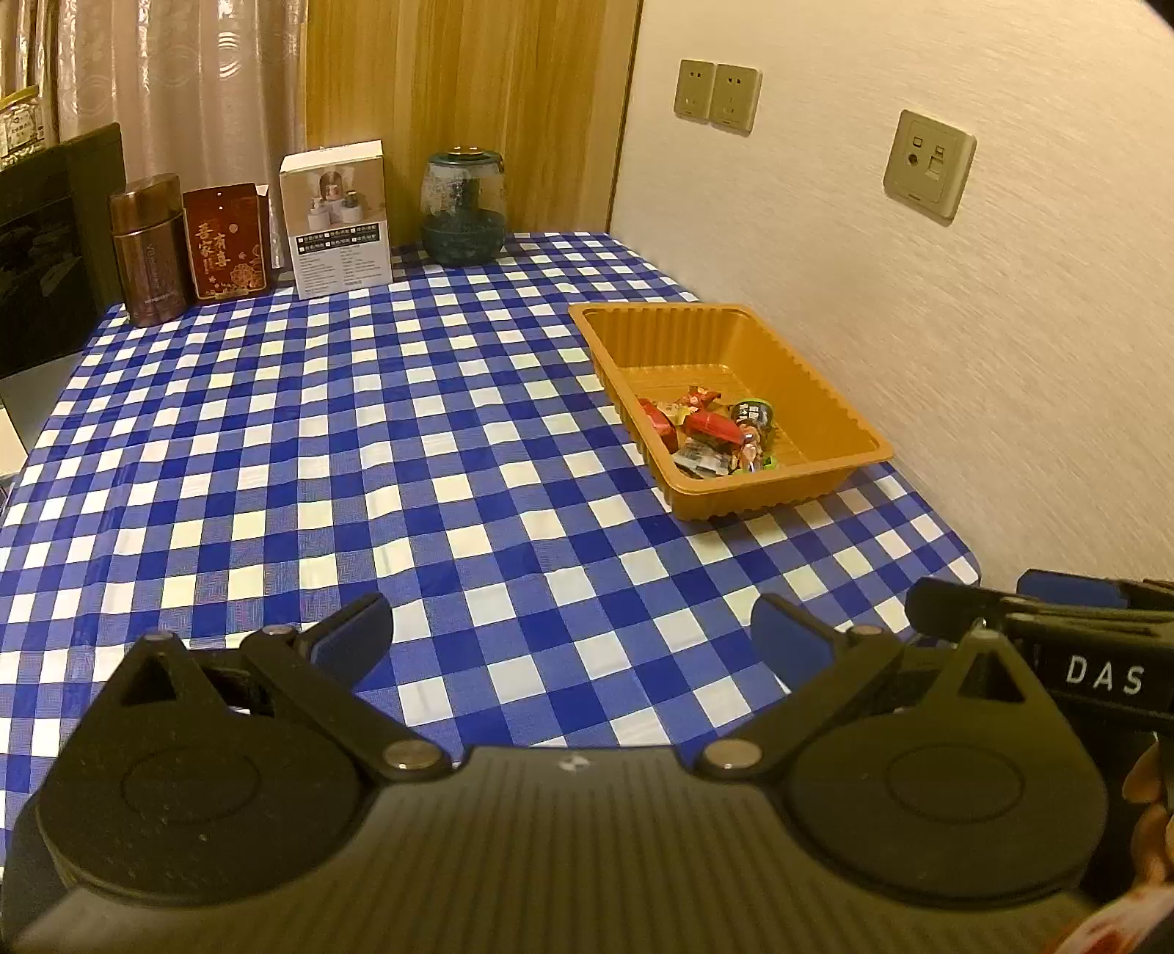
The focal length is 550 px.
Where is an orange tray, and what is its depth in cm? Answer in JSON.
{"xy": [650, 352], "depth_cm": 57.4}
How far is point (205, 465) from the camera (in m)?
0.404
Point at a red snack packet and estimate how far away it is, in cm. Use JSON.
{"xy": [711, 425], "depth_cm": 44.4}
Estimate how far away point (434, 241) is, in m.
0.720
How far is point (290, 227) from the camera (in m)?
0.585
